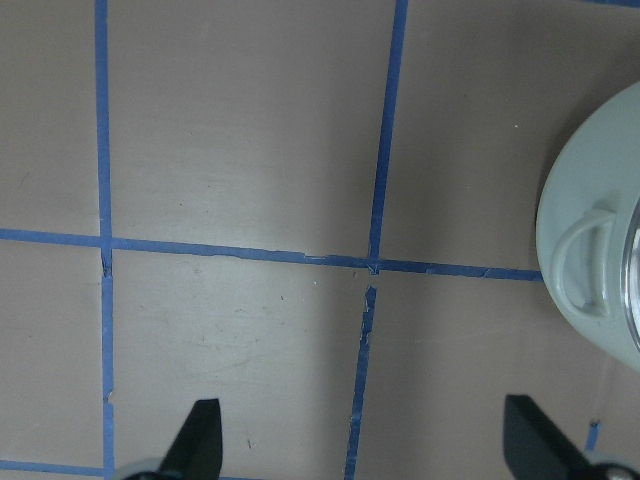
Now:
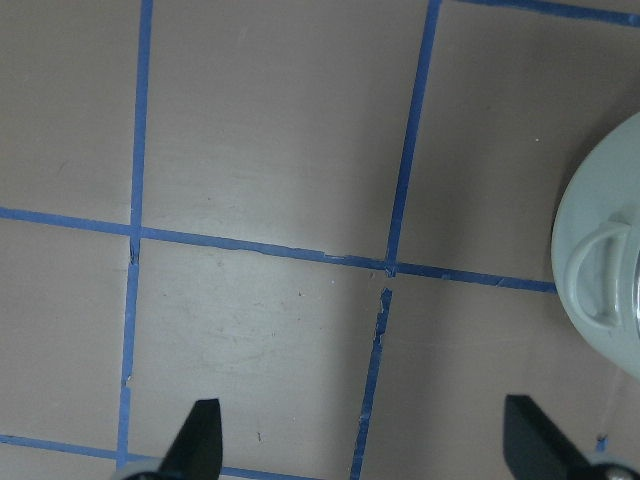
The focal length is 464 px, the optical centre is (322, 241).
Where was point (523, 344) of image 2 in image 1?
[512, 335]
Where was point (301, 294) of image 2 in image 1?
[283, 297]
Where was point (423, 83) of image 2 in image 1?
[396, 73]
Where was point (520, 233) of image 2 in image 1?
[503, 223]
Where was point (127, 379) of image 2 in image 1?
[109, 395]
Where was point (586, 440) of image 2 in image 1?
[579, 425]
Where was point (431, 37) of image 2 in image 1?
[402, 24]
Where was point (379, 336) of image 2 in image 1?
[366, 335]
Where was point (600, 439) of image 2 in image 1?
[593, 424]
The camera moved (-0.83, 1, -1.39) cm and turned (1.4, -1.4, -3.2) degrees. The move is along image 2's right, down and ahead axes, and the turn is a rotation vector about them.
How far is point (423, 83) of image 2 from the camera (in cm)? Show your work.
Match in image 1: (396, 73)
Lens distortion: small
Without the rotation = (396, 73) rotated by (-1.4, 1.4, 3.2) degrees = (416, 90)
Parallax in x = 416 - 423 = -7 px, too small to triangulate
Depth by eye ≈ 39.9 cm
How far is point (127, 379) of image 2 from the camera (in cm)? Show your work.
Match in image 1: (109, 395)
Lens distortion: small
Without the rotation = (109, 395) rotated by (-1.4, 1.4, 3.2) degrees = (112, 394)
Parallax in x = 112 - 127 = -15 px
Pixels from centre = 112 - 322 = -210 px
Depth = (focal length × move right - pixels from centre × move ahead) / parallax = (464 × (-0.83) - (-210) × (-1.39)) / (-15) = (-385.12 - 291.9) / (-15) = -677.02 / (-15) = 45.1 cm
